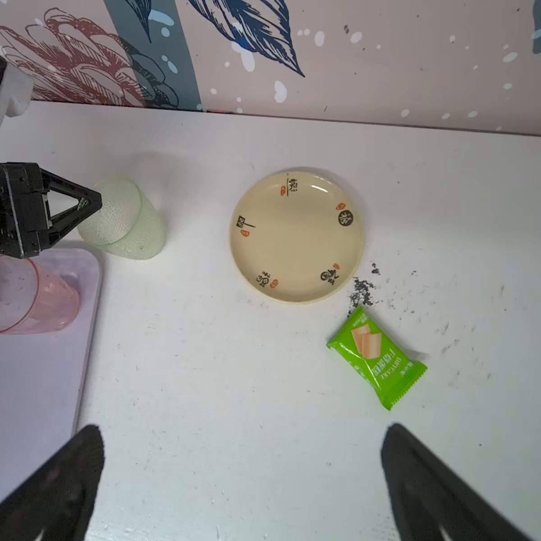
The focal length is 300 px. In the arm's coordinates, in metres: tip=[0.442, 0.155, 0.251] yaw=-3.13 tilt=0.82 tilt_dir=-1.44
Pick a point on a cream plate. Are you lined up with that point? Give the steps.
Cream plate: at (297, 235)
Going straight down, the gripper lands at: (269, 397)
Error right in the image ≈ 0.040 m
Error up in the image ≈ 0.168 m
Image right, in the arm's axes = (cos(yaw), sin(yaw)) = (cos(-3.13), sin(-3.13)) = (-1.000, -0.012)
Image up, in the arm's axes = (-sin(yaw), cos(yaw)) = (0.012, -1.000)
Move = error right × image right + error up × image up = 0.040 × (-1.000, -0.012) + 0.168 × (0.012, -1.000) = (-0.038, -0.168) m
Target = tip + move = (0.442, 0.155) + (-0.038, -0.168) = (0.404, -0.013) m
Distance to move = √((-0.038)² + (-0.168)²) = 0.172 m
Lined up (within 0.02 m)? 0.172 ≥ 0.02, so no
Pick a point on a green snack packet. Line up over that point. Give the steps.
Green snack packet: at (376, 359)
Going straight down, the gripper lands at: (269, 397)
Error right in the image ≈ 0.107 m
Error up in the image ≈ 0.035 m
Image right, in the arm's axes = (cos(yaw), sin(yaw)) = (cos(-3.13), sin(-3.13)) = (-1.000, -0.012)
Image up, in the arm's axes = (-sin(yaw), cos(yaw)) = (0.012, -1.000)
Move = error right × image right + error up × image up = 0.107 × (-1.000, -0.012) + 0.035 × (0.012, -1.000) = (-0.107, -0.036) m
Target = tip + move = (0.442, 0.155) + (-0.107, -0.036) = (0.335, 0.119) m
Distance to move = √((-0.107)² + (-0.036)²) = 0.113 m
Already lined up (within 0.02 m)? 0.113 ≥ 0.02, so no
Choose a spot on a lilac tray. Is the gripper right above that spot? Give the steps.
Lilac tray: at (37, 374)
Going straight down, the gripper lands at: (269, 397)
Error right in the image ≈ -0.260 m
Error up in the image ≈ 0.023 m
Image right, in the arm's axes = (cos(yaw), sin(yaw)) = (cos(-3.13), sin(-3.13)) = (-1.000, -0.012)
Image up, in the arm's axes = (-sin(yaw), cos(yaw)) = (0.012, -1.000)
Move = error right × image right + error up × image up = -0.260 × (-1.000, -0.012) + 0.023 × (0.012, -1.000) = (0.260, -0.020) m
Target = tip + move = (0.442, 0.155) + (0.260, -0.020) = (0.702, 0.135) m
Distance to move = √(0.260² + (-0.020)²) = 0.261 m
Lined up (within 0.02 m)? 0.261 ≥ 0.02, so no
